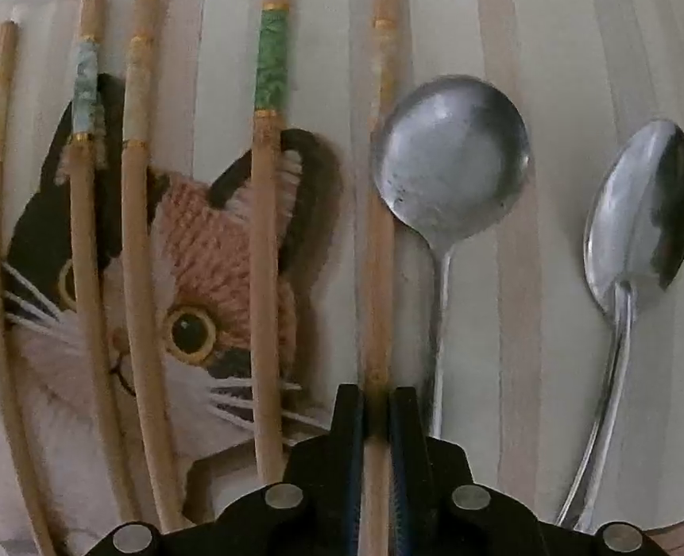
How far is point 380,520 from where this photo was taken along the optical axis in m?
0.130

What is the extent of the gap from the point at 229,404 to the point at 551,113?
0.128 m

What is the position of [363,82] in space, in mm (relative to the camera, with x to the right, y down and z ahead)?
(6, -57, 134)

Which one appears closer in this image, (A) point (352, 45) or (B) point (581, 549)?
(B) point (581, 549)

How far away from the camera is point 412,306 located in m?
0.134

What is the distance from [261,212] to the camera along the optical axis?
0.438 feet

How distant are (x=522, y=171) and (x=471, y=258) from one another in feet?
0.092

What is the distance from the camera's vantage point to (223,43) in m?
0.136

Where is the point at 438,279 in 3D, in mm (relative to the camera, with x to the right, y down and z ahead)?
(26, 1, 133)

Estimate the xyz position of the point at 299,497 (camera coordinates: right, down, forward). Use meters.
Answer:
(-0.007, 0.036, 0.075)

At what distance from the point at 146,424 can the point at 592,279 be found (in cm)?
13.7

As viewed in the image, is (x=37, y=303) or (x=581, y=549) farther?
(x=37, y=303)

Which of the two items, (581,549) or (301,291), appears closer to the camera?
(581,549)

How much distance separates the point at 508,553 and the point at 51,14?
0.207 meters

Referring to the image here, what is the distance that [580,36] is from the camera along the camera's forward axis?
0.129 m

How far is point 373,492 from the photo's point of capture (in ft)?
0.422

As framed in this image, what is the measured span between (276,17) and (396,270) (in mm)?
84

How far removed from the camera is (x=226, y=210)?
0.137m

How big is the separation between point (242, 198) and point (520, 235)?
7.9 centimetres

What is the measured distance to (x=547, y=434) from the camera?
0.429ft

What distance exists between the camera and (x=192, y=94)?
0.137 metres
